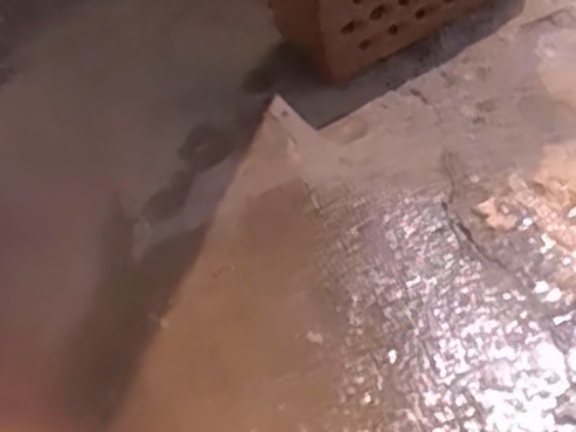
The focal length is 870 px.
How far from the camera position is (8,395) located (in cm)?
63.3

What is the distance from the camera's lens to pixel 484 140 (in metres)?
0.676

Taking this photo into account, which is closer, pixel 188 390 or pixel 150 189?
pixel 188 390

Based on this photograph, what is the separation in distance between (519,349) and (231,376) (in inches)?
7.52

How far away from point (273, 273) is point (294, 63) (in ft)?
0.704

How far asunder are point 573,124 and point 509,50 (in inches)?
4.09

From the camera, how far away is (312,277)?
2.054ft

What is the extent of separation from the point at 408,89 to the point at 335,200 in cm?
13.2

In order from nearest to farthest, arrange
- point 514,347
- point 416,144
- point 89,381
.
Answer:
point 514,347
point 89,381
point 416,144

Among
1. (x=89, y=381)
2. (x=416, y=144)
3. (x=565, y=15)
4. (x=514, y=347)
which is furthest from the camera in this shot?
(x=565, y=15)

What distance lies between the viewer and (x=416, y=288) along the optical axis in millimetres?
605

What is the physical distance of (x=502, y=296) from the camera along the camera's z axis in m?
0.588

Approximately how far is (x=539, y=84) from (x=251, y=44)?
25.5 centimetres

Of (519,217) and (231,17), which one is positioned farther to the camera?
(231,17)

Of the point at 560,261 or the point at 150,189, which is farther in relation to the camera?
the point at 150,189

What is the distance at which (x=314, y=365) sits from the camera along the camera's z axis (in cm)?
59.0

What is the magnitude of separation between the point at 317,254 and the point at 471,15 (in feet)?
0.909

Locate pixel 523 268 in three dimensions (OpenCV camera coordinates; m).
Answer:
(0.165, 0.037, 0.601)

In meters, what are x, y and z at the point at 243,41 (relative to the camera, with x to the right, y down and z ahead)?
(-0.038, -0.154, 0.781)

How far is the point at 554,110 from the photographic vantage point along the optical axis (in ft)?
2.231

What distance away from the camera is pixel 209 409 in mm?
587

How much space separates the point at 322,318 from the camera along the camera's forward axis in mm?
606

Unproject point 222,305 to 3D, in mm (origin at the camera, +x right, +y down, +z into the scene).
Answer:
(-44, 62, 633)
